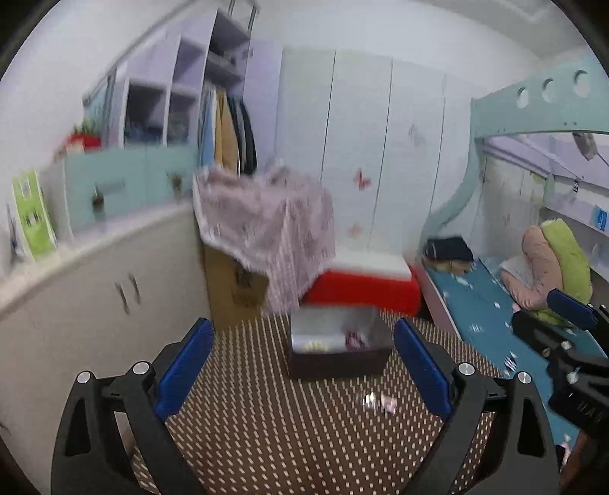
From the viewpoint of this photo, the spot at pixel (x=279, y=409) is 0.261 metres away.
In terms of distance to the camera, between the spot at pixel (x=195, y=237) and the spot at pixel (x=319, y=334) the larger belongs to the spot at pixel (x=195, y=237).
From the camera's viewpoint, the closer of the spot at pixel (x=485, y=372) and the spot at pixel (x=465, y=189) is the spot at pixel (x=485, y=372).
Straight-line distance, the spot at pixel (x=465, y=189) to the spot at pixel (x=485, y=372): 1.515 metres.
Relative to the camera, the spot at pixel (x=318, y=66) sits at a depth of 1.280 metres.
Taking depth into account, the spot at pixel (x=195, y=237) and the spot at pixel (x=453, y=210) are 1.660 metres apart.
